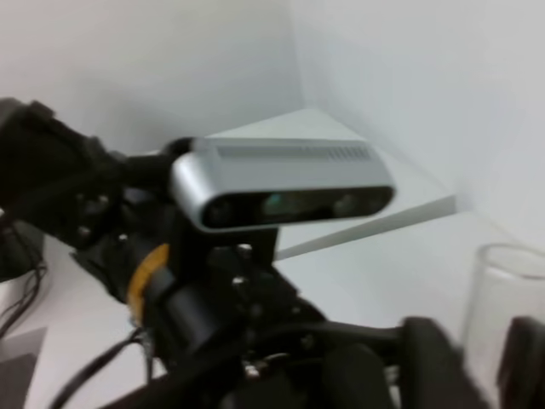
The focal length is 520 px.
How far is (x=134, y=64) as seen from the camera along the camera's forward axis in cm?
137.0

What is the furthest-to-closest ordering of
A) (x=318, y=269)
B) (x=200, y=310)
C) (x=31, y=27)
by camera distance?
(x=31, y=27)
(x=318, y=269)
(x=200, y=310)

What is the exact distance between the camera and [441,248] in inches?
25.78

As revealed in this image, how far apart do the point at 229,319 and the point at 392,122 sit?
0.759 m

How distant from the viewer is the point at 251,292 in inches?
9.14

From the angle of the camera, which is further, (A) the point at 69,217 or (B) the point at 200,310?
(A) the point at 69,217

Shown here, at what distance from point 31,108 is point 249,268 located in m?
0.138

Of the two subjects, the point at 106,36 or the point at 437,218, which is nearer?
the point at 437,218

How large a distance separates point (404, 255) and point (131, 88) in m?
0.996

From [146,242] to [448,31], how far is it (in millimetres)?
553

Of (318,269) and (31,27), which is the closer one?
(318,269)

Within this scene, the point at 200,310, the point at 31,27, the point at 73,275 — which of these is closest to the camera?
the point at 200,310

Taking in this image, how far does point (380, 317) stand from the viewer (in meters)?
0.570

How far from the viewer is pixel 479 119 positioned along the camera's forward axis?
2.113 feet

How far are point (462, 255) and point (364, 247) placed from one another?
123 millimetres

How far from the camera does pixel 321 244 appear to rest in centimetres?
73.9

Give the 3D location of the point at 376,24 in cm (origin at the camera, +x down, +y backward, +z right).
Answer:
(-32.3, -86.3, 18.8)

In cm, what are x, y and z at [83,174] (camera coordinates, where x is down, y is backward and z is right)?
(-2.4, -27.1, -9.4)

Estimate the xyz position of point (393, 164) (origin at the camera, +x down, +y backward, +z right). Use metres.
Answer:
(-0.095, -0.886, 0.223)

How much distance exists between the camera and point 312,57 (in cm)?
128.4

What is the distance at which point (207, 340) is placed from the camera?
21.3cm

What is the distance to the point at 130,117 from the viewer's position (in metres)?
1.438

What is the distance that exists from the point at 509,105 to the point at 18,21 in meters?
1.164
